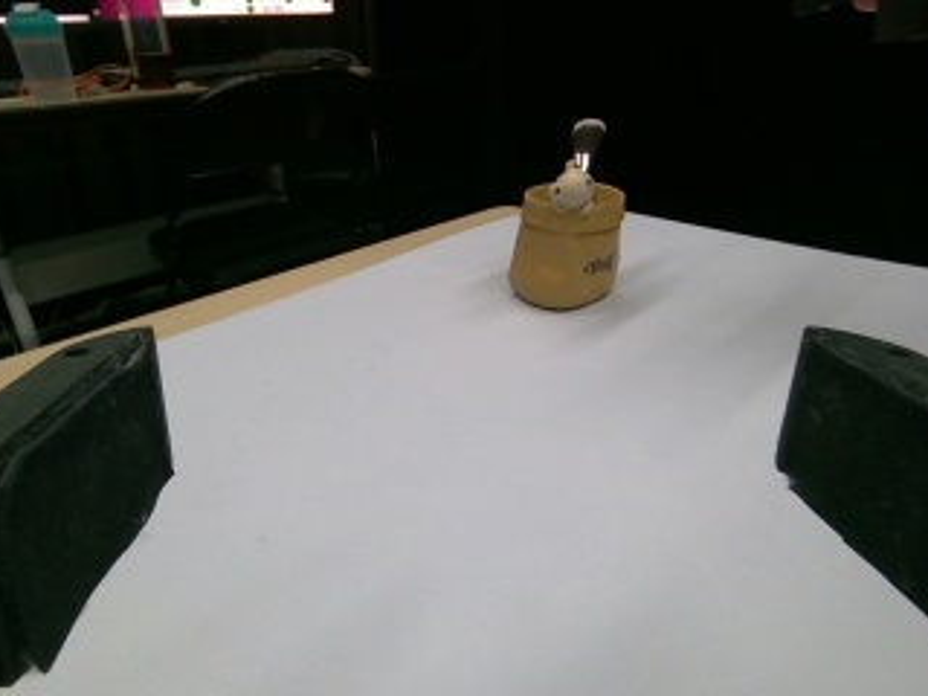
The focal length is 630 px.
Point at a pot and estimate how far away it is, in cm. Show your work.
Position in the image: (566, 245)
Opposite edges: (518, 240), (619, 251)
Span in pixels = sqrt((619 - 518)**2 + (251 - 240)**2) = 102 px
Physical span ~ 7.5 cm
Depth = focal length * physical span / span in pixels = 630 * 7.5 / 102 = 46.3 cm
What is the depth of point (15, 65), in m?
1.485
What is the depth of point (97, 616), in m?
0.241
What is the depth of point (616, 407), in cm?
35.8
